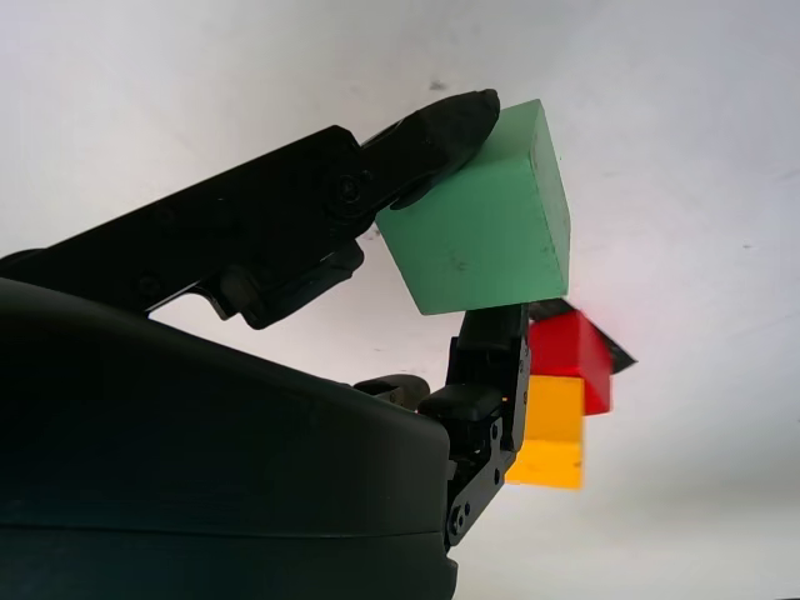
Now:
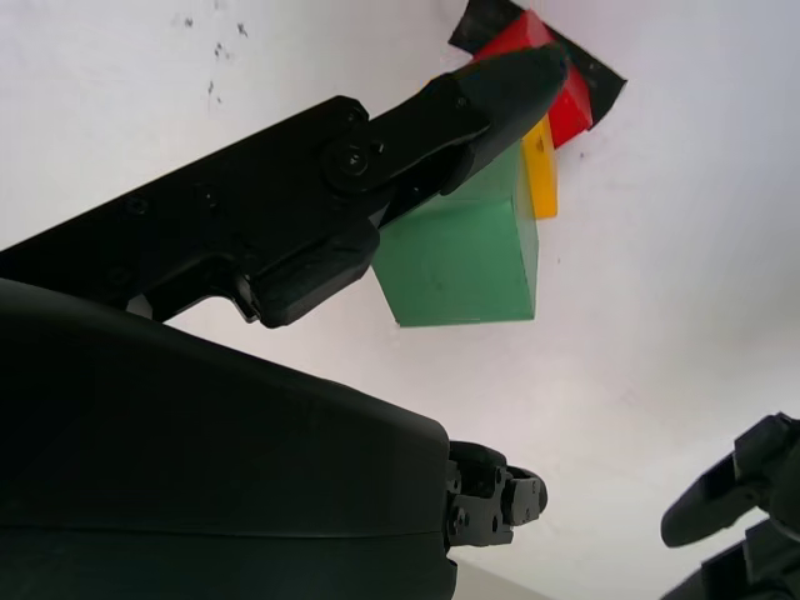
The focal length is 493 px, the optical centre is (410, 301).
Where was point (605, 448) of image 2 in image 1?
[558, 539]
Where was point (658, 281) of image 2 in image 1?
[628, 461]
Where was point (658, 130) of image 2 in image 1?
[652, 389]
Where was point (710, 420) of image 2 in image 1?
[643, 541]
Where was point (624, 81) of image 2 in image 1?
[635, 361]
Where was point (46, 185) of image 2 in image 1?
hidden
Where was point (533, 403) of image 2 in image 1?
[510, 502]
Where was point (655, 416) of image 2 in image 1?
[603, 530]
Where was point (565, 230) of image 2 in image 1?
hidden
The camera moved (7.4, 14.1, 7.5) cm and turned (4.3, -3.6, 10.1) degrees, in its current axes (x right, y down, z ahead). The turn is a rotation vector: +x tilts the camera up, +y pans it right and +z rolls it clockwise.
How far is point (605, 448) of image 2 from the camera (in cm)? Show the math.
In image 1: (558, 539)
Lens distortion: small
With the camera's turn undone = (558, 539) rotated by (-4.3, 3.6, -10.1) degrees = (645, 558)
Parallax in y = 558 - 448 = 110 px
Pixels from centre = 558 - 301 = 257 px
Depth = (focal length * move down - pixels from centre * move ahead) / parallax = (493 * 14.1 - 257 * 7.5) / 110 = (6951.3 - 1927.5) / 110 = 5023.8 / 110 = 45.7 cm
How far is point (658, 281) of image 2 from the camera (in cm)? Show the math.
In image 1: (628, 461)
Lens distortion: small
With the camera's turn undone = (628, 461) rotated by (-4.3, 3.6, -10.1) degrees = (702, 462)
Parallax in y = 462 - 281 = 181 px
Pixels from centre = 462 - 301 = 161 px
Depth = (focal length * move down - pixels from centre * move ahead) / parallax = (493 * 14.1 - 161 * 7.5) / 181 = (6951.3 - 1207.5) / 181 = 5743.8 / 181 = 31.7 cm
